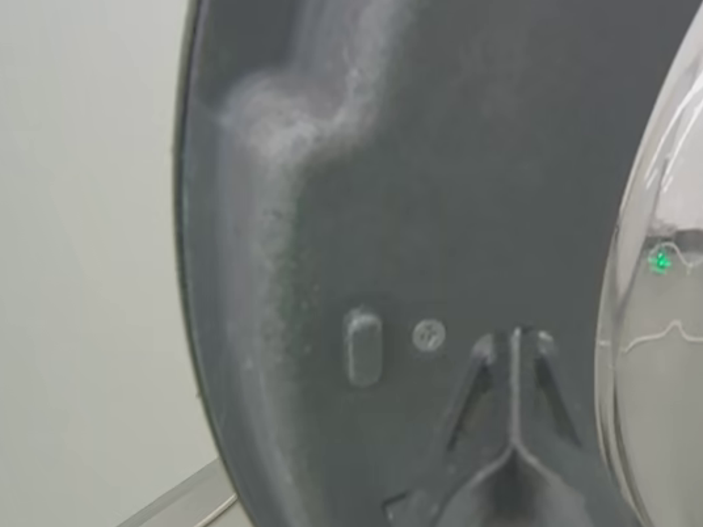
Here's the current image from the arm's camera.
### Let me know the depth of pixel (179, 501).
The camera is 106.6 centimeters from pixel (179, 501).

### What distance separates pixel (83, 523) from the camera?
Somewhere near 97.9 centimeters.

### Tell me how far into the scene pixel (160, 452) sits, measured from the camera.
Roughly 102.8 centimeters.

### What's the z-distance of pixel (127, 429) from the camera?
Estimated at 99.1 centimeters.

### dist pixel (83, 523) to pixel (127, 429)?
Straight line: 14.0 centimeters.

